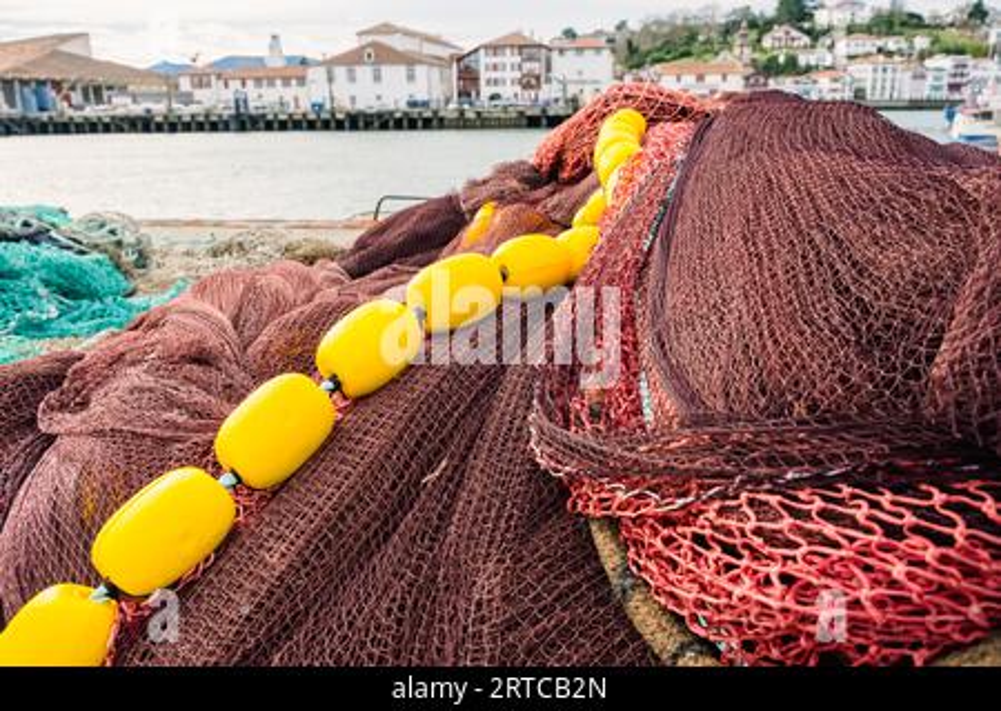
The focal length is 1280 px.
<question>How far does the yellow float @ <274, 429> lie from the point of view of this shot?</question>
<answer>168.3 cm.</answer>
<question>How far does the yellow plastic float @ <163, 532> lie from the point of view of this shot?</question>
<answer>167.1 cm.</answer>
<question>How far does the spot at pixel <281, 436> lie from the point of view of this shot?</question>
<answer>168.3 cm.</answer>
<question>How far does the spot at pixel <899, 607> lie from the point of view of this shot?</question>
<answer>164.1 cm.</answer>
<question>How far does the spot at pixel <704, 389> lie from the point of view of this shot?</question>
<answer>166.9 cm.</answer>
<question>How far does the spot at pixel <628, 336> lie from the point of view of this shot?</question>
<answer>169.8 cm.</answer>
